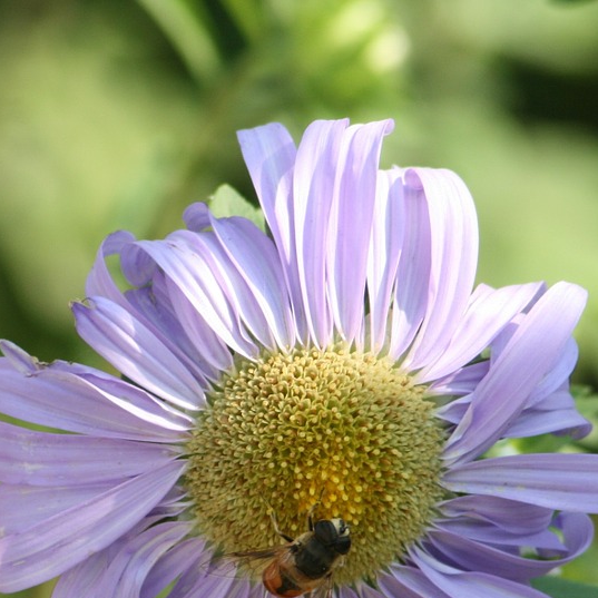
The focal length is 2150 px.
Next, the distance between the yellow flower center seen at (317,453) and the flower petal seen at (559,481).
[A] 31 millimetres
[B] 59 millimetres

A

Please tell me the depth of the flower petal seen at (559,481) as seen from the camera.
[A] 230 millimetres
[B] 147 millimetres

A

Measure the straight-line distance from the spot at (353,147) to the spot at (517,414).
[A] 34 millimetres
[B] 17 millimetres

A

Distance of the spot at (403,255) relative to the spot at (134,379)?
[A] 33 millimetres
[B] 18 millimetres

A

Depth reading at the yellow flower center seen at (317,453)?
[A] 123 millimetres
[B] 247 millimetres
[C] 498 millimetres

B

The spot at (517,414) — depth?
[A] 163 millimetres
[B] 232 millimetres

B

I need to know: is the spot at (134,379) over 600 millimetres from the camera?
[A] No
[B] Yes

A

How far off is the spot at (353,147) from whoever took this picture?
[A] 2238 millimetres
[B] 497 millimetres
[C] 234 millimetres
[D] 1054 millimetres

C

